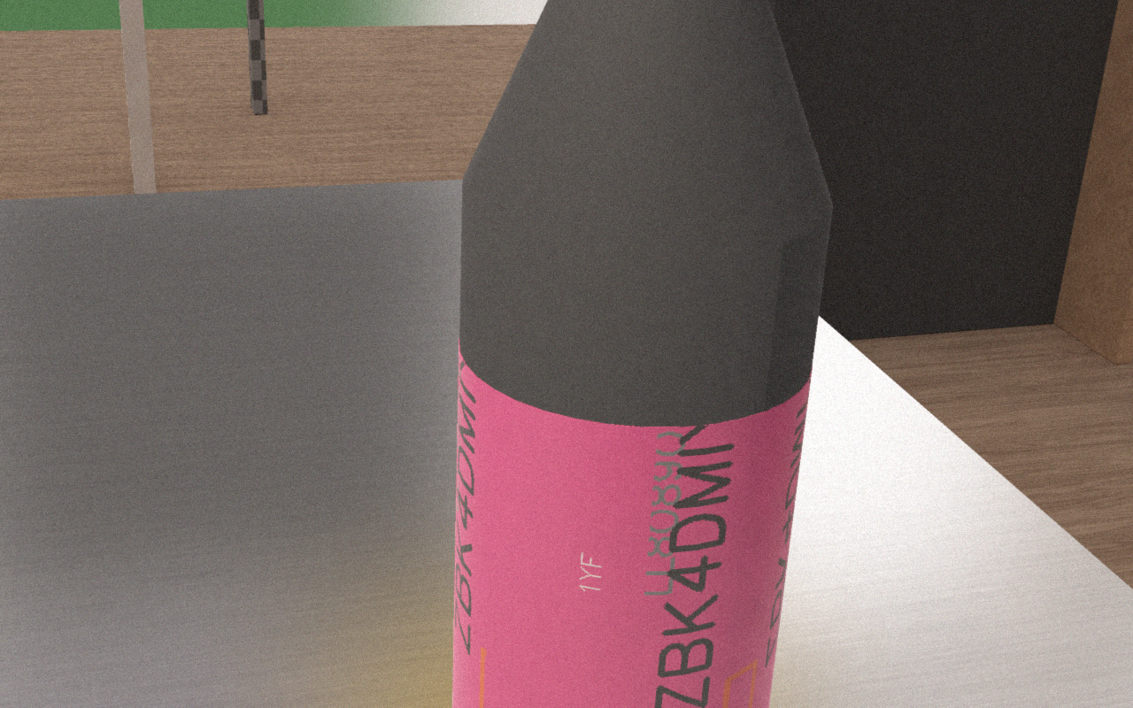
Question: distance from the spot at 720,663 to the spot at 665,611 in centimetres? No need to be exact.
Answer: I'd say 2 cm.

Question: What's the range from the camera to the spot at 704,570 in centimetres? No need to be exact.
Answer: The depth is 29 cm.

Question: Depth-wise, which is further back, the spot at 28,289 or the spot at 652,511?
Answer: I think the spot at 28,289.

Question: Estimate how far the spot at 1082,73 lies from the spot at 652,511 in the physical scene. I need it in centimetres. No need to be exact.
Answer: Around 240 cm.

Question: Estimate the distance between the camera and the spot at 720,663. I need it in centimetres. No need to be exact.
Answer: The depth is 31 cm.

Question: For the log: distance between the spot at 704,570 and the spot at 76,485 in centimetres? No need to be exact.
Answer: It's about 33 cm.

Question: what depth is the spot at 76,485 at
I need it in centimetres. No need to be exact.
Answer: Estimated at 54 cm.

